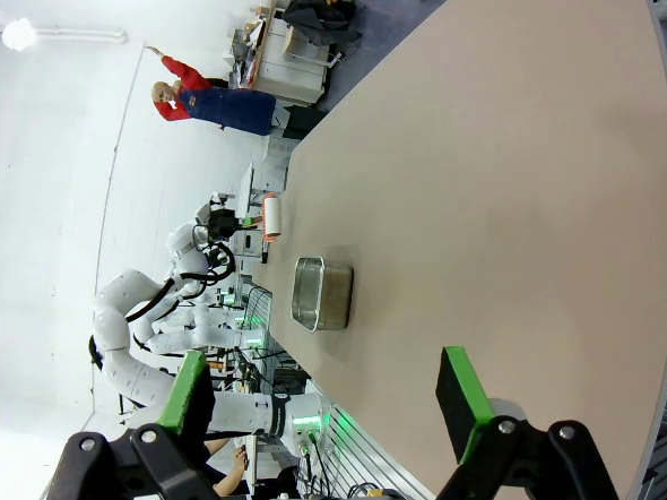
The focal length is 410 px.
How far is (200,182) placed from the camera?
5036 mm

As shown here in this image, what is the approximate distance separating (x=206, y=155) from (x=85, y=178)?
160.6 centimetres

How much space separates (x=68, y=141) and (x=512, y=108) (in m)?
5.389

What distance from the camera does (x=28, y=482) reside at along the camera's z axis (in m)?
2.855

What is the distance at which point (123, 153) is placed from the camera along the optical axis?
4.614 meters

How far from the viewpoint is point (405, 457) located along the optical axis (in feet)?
1.441

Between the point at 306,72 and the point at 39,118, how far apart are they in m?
3.444

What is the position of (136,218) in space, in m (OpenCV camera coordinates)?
(-2.475, -0.390, 4.751)

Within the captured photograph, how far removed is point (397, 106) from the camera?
0.589 m

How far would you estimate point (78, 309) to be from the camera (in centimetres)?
446.9

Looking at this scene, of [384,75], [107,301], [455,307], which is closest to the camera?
[455,307]

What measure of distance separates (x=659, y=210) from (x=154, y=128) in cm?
539.8

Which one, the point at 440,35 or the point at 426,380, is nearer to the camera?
the point at 426,380

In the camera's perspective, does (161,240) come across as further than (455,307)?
Yes

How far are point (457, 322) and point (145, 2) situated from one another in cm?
526.9

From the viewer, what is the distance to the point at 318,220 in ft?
2.971

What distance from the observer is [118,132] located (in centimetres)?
454.6

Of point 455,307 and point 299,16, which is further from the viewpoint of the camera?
point 299,16

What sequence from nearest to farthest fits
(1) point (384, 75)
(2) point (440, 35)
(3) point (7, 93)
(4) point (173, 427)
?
1. (4) point (173, 427)
2. (2) point (440, 35)
3. (1) point (384, 75)
4. (3) point (7, 93)

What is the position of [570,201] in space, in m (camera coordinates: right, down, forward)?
(0.181, -0.037, 0.277)

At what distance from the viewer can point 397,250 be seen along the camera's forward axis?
0.537 metres

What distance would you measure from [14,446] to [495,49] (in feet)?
18.027

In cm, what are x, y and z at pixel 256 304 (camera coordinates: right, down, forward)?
(-50.4, 35.7, 263.2)
